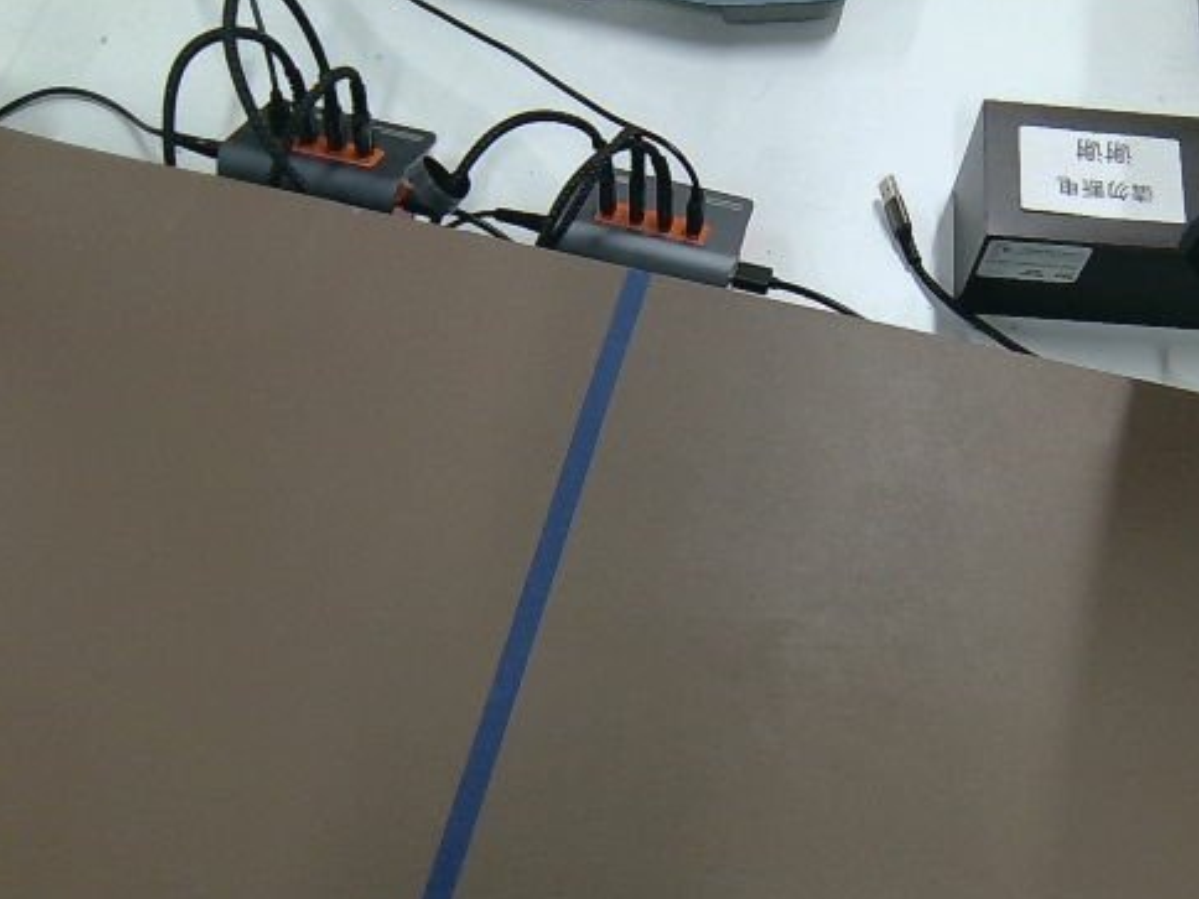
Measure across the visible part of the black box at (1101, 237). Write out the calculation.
Physical size ≈ 10.1 cm
Endpoints: (1094, 320), (1112, 113)
Size in pixels = √((1112 - 1094)² + (320 - 113)²) = 208 px
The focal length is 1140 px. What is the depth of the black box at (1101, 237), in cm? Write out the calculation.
Distance from the camera = focal length · physical size / size in pixels = 1140 · 10.1 / 208 = 55.4 cm
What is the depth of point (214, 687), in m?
0.418
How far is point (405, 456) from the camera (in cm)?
45.2
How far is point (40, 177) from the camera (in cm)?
48.6
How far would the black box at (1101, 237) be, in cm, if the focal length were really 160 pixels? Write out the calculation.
Distance from the camera = focal length · physical size / size in pixels = 160 · 10.1 / 208 = 7.8 cm
